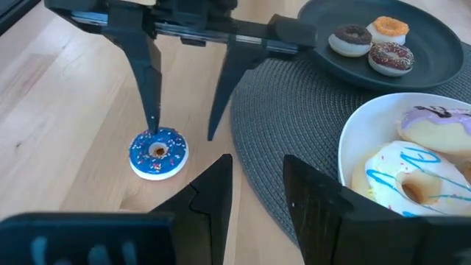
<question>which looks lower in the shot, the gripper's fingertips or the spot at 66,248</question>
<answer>the spot at 66,248</answer>
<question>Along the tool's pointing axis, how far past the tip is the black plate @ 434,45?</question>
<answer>21.7 centimetres</answer>
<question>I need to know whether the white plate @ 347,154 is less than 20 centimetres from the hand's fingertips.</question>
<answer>yes</answer>
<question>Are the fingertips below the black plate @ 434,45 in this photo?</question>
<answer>yes</answer>
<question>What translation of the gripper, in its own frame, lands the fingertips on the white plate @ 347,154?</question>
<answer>8.7 centimetres right, 3.4 centimetres down, 9.1 centimetres forward</answer>
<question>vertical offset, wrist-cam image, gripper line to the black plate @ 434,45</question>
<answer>5.5 centimetres up</answer>
